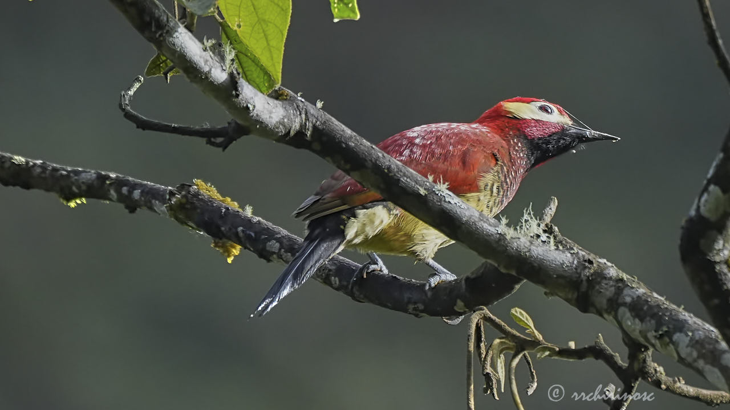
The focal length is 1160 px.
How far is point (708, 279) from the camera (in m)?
0.382
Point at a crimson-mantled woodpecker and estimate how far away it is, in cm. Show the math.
Location: (447, 164)
Endpoints: (255, 313), (567, 114)
Apparent size = √((567 - 255)² + (313 - 114)²) = 370 px
Actual size ≈ 20.5 cm
Distance from the camera = focal length × actual size / apparent size = 1160 × 20.5 / 370 = 64.3 cm
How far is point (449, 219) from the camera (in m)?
0.423
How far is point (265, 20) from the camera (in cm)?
40.4
